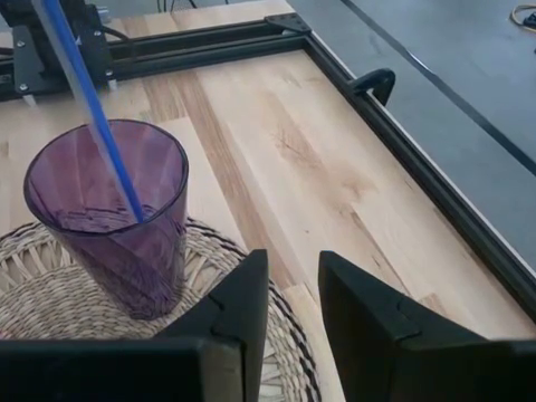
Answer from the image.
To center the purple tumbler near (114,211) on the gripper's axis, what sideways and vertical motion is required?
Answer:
Left by 0.119 m, down by 0.043 m.
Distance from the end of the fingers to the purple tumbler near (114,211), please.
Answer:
Around 0.197 m.
